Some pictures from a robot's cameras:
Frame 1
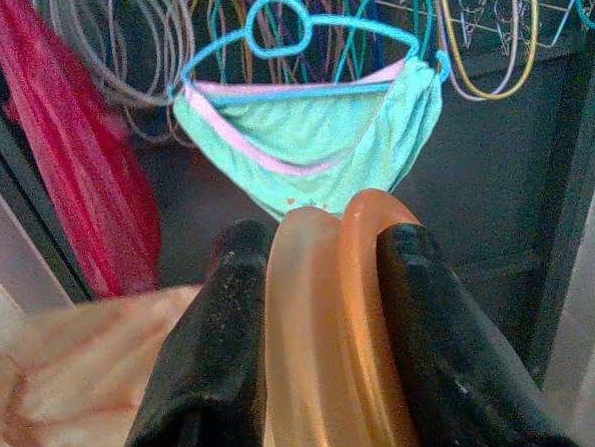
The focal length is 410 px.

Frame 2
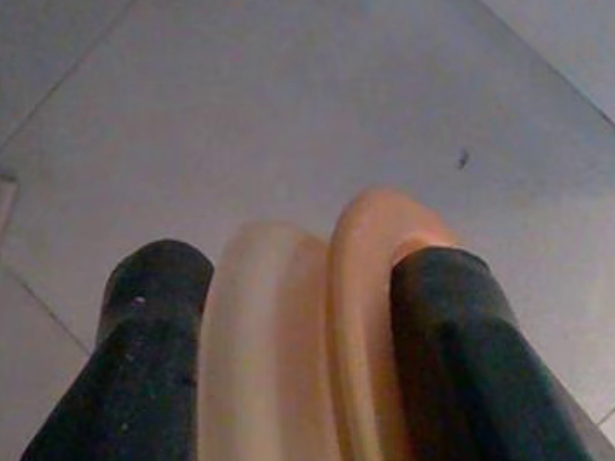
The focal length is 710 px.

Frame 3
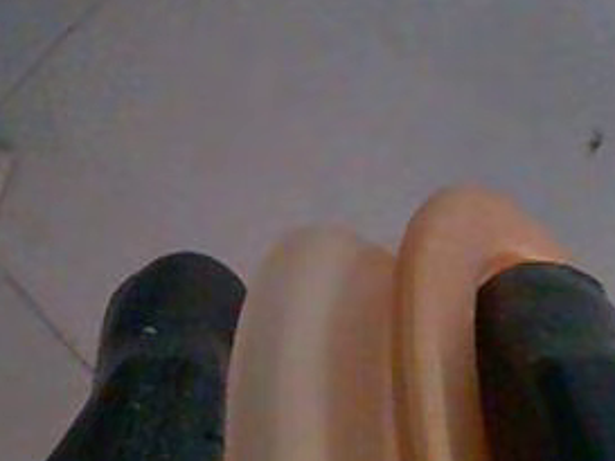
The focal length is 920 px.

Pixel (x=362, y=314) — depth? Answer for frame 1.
Around 0.072 m.

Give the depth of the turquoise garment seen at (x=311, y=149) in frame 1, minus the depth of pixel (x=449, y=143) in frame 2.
-0.196 m.

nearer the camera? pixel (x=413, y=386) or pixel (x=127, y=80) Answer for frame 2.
Pixel (x=413, y=386).

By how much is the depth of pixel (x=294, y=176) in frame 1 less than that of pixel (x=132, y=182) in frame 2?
0.216 m.

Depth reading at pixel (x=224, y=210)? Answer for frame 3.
Around 0.681 m.

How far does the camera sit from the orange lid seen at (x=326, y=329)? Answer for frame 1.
Around 0.073 m.

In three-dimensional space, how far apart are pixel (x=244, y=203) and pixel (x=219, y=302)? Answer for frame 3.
Around 0.598 m.

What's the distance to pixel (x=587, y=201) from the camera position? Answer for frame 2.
Around 0.638 m.

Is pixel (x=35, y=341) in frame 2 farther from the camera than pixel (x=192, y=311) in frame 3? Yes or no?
Yes.

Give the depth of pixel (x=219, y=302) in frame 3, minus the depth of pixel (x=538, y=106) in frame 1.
-0.569 m.

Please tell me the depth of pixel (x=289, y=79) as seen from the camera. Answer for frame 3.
Around 0.675 m.

